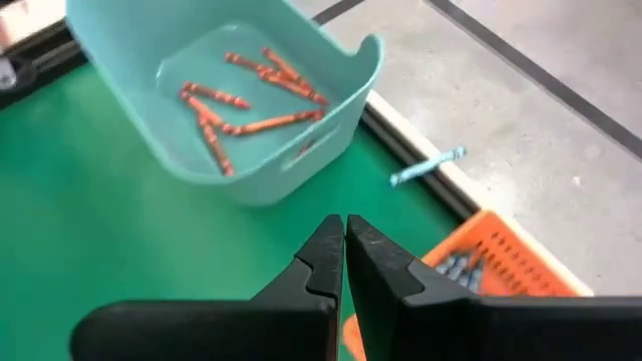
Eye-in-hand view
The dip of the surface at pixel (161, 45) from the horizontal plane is 86 deg.
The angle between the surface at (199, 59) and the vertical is 83 deg.
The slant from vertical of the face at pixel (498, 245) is 12 deg.
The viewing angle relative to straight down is 23 deg.
